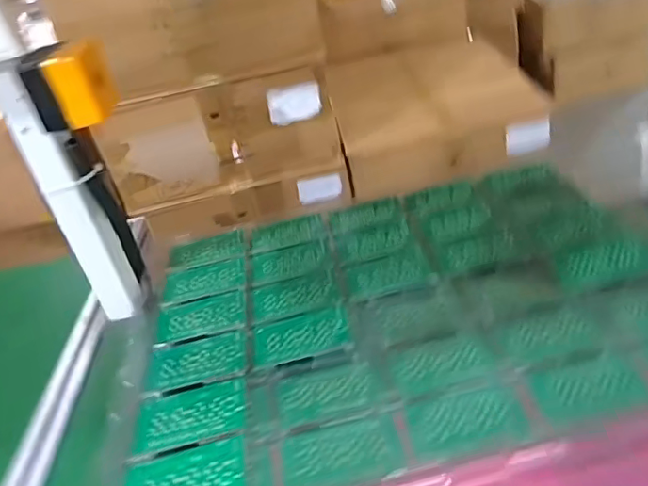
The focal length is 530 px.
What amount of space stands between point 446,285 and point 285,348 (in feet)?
0.659

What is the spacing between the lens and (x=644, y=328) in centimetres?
54.8

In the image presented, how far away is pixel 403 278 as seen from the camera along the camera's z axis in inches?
26.14

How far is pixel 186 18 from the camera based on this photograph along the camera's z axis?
97.8 cm

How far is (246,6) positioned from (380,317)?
2.302 feet

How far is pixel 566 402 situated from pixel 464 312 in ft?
0.464

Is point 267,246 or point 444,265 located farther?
point 267,246

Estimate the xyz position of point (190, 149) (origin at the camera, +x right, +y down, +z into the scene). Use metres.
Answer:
(-0.299, -0.212, 1.181)

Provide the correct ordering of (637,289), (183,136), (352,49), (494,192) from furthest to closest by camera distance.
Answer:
(352,49) > (183,136) > (494,192) > (637,289)

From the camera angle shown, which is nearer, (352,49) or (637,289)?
(637,289)

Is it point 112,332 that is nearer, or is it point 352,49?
point 112,332

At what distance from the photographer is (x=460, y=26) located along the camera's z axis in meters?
1.685

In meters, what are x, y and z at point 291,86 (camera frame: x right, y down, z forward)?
(-0.070, -0.339, 1.114)

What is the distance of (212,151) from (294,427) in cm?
78.8

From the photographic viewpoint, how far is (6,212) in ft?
4.029

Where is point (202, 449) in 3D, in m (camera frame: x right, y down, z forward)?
(-0.110, 0.184, 0.524)

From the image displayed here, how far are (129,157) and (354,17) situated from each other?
0.819 metres

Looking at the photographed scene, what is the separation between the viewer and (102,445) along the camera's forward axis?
57.3 cm

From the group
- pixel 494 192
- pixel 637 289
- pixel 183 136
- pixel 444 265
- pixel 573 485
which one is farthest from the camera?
pixel 183 136

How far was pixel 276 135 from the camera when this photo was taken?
1190 millimetres

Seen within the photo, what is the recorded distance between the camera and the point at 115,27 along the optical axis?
0.964 metres

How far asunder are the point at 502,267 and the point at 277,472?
34.1cm

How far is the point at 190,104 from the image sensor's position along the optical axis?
1.110 metres
